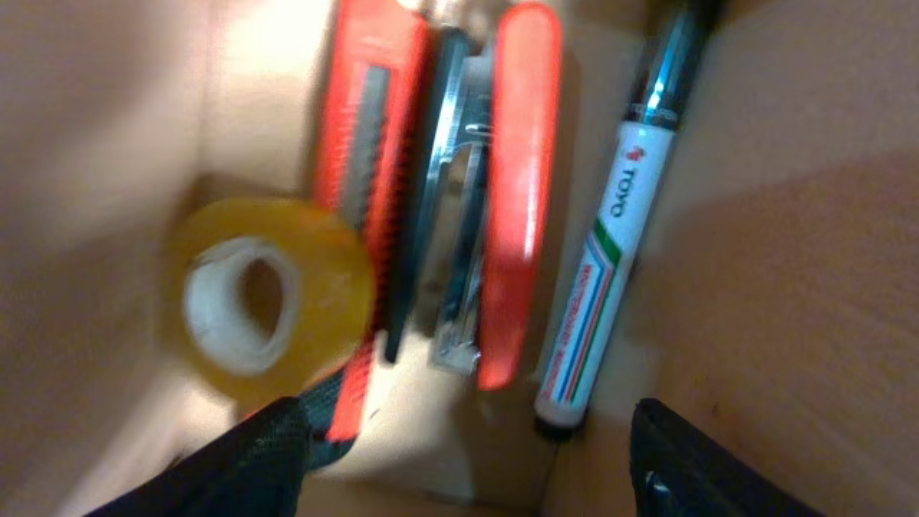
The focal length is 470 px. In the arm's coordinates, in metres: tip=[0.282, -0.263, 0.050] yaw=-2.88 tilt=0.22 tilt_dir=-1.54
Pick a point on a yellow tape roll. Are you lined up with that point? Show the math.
Yellow tape roll: pixel (227, 293)
Going straight down, the gripper lands at: (452, 336)
Gap right in the image ≈ -0.060 m
Gap up in the image ≈ 0.017 m
Image right, in the arm's axes = (cos(yaw), sin(yaw)) = (cos(-2.88), sin(-2.88)) = (-0.966, -0.259)
Image up, in the arm's axes = (-sin(yaw), cos(yaw)) = (0.259, -0.966)
Move = gap right * image right + gap up * image up = -0.060 * (-0.966, -0.259) + 0.017 * (0.259, -0.966) = (0.062, -0.001) m
Target = tip + move = (0.282, -0.263) + (0.062, -0.001) = (0.344, -0.264) m
Distance to move = sqrt(0.062^2 + (-0.001)^2) = 0.062 m
Lined up (within 0.02 m)? 0.062 >= 0.02, so no
